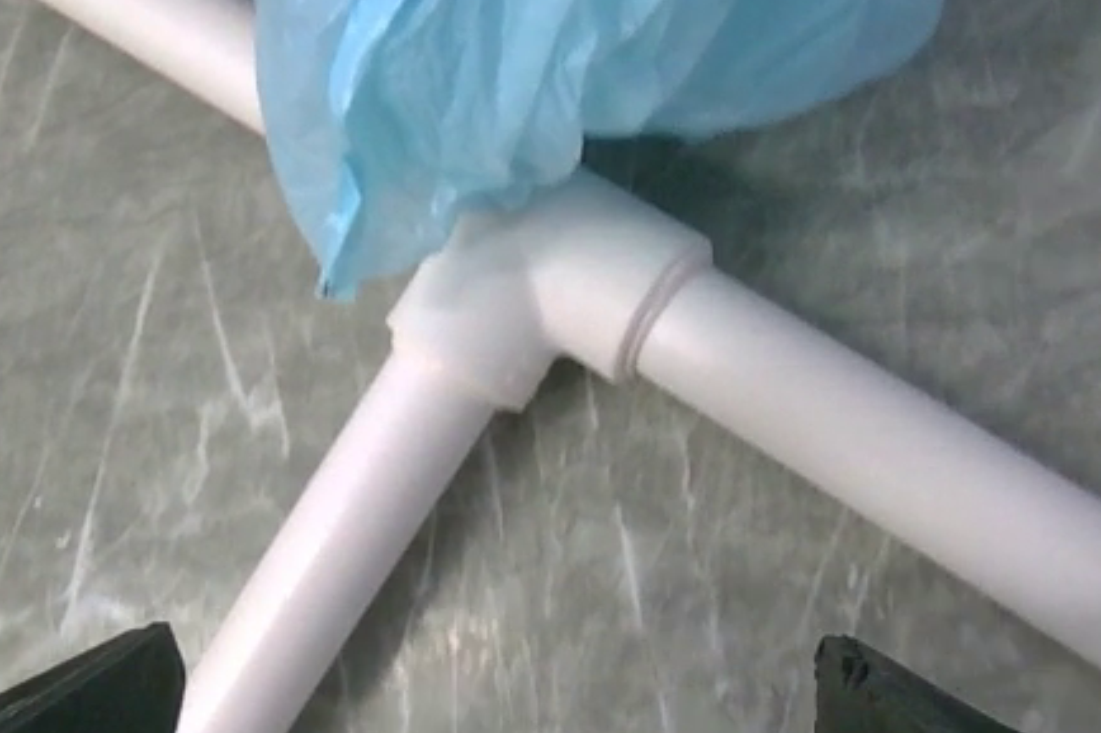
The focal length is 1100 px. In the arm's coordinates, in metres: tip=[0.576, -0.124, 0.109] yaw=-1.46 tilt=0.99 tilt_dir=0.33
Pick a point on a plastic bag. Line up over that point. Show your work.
Plastic bag: pixel (468, 39)
Going straight down, the gripper lands at: (640, 646)
Error right in the picture ≈ -0.005 m
Error up in the picture ≈ 0.090 m
Picture right, in the arm's axes = (cos(yaw), sin(yaw)) = (cos(-1.46), sin(-1.46)) = (0.111, -0.994)
Picture up, in the arm's axes = (-sin(yaw), cos(yaw)) = (0.994, 0.111)
Move = error right × picture right + error up × picture up = -0.005 × (0.111, -0.994) + 0.090 × (0.994, 0.111) = (0.089, 0.015) m
New position = tip + move = (0.576, -0.124) + (0.089, 0.015) = (0.665, -0.109) m
Distance to move = √(0.089² + 0.015²) = 0.090 m
Lined up before the move (within 0.02 m)? 0.090 ≥ 0.02, so no
